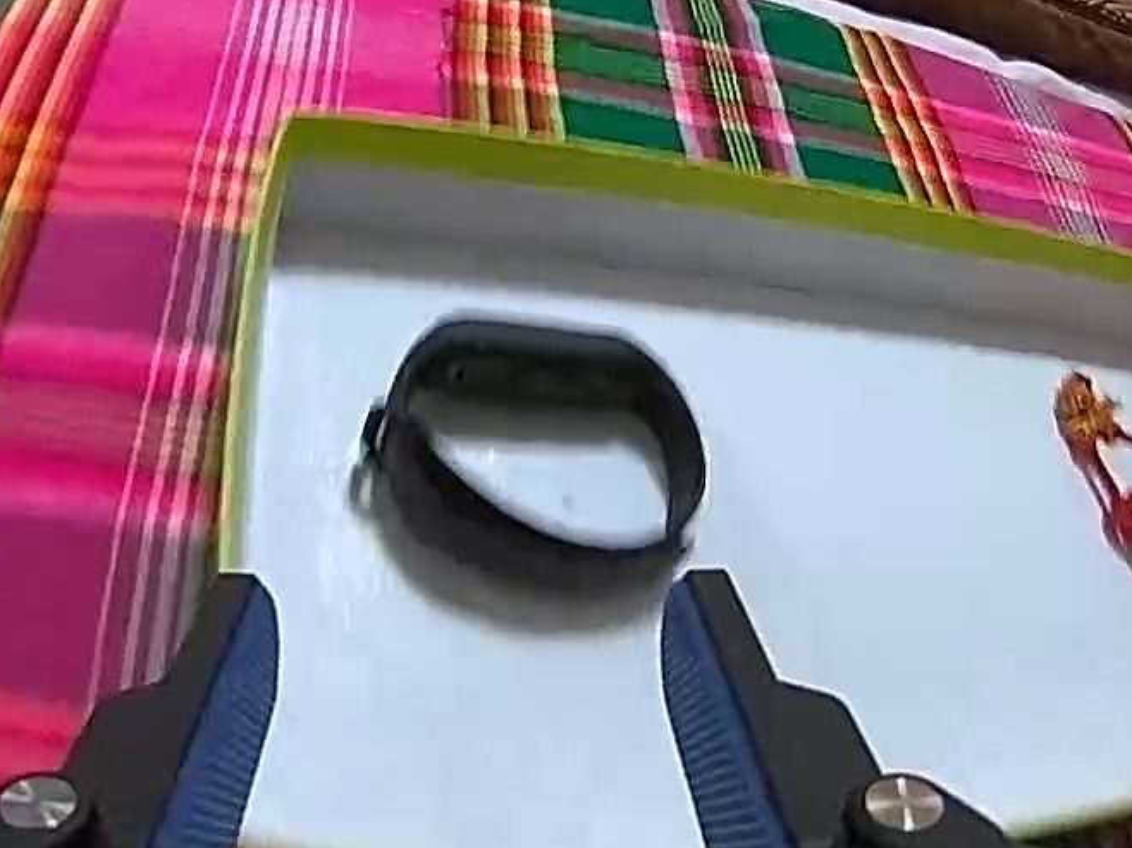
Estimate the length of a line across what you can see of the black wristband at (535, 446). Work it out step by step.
Physical span ~ 5.1 cm
Edges: (519, 579), (550, 327)
Apparent span = sqrt((550 - 519)**2 + (579 - 327)**2) = 254 px
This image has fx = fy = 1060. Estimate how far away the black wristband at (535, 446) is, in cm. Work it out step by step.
Distance = focal length * physical span / apparent span = 1060 * 5.1 / 254 = 21.3 cm
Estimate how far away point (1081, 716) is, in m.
0.202
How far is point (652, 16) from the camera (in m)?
0.329
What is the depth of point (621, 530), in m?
0.206
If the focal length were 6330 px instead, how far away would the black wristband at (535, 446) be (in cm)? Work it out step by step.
Distance = focal length * physical span / apparent span = 6330 * 5.1 / 254 = 127.1 cm
